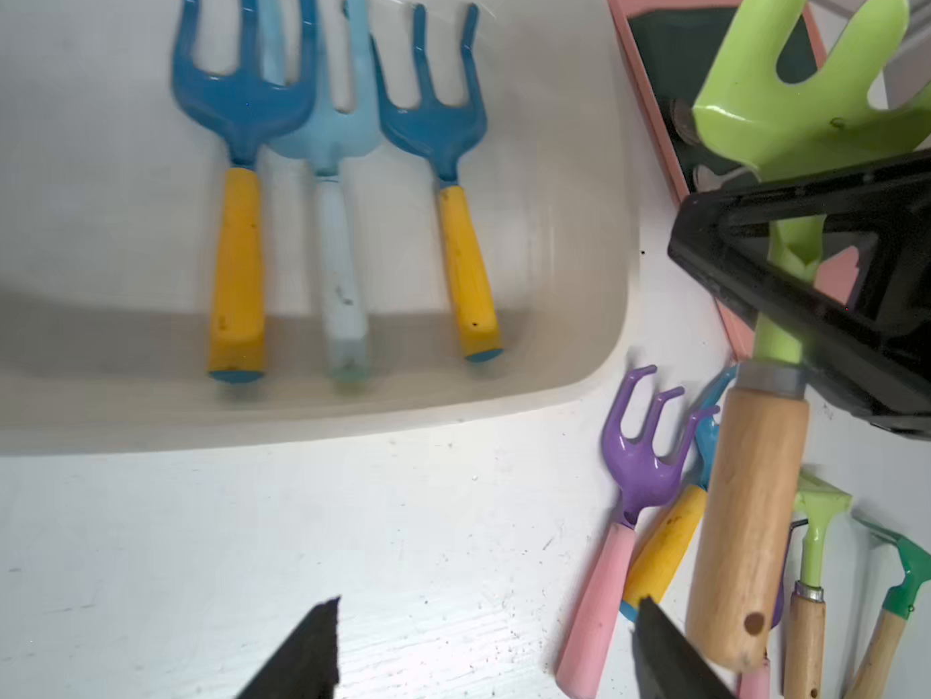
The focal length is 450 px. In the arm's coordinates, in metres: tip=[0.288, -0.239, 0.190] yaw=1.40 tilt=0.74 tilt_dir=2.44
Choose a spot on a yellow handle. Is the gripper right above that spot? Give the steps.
Yellow handle: at (464, 264)
Going straight down, the gripper lands at: (355, 505)
Gap right in the image ≈ 0.055 m
Gap up in the image ≈ 0.132 m
Image right, in the arm's axes = (cos(yaw), sin(yaw)) = (cos(1.40), sin(1.40)) = (0.170, 0.985)
Image up, in the arm's axes = (-sin(yaw), cos(yaw)) = (-0.985, 0.170)
Move = gap right × image right + gap up × image up = 0.055 × (0.170, 0.985) + 0.132 × (-0.985, 0.170) = (-0.121, 0.077) m
Target = tip + move = (0.288, -0.239) + (-0.121, 0.077) = (0.167, -0.162) m
Distance to move = √((-0.121)² + 0.077²) = 0.143 m
Lined up (within 0.02 m)? 0.143 ≥ 0.02, so no
